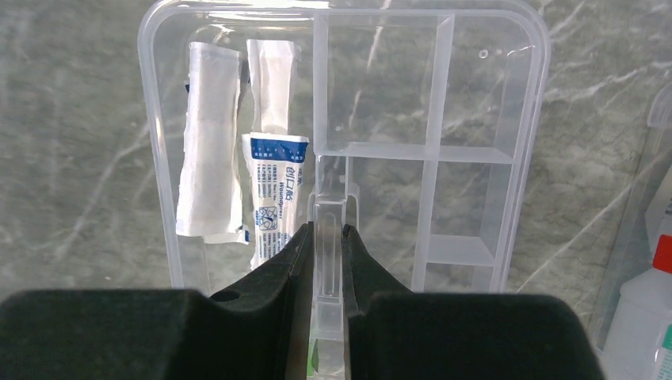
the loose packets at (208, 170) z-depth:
15.3 centimetres.
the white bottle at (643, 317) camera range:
19.1 centimetres.
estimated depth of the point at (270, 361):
6.1 centimetres.
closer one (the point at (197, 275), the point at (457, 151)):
The point at (457, 151).
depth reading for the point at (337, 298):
16.1 centimetres.
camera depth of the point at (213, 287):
26.3 centimetres.
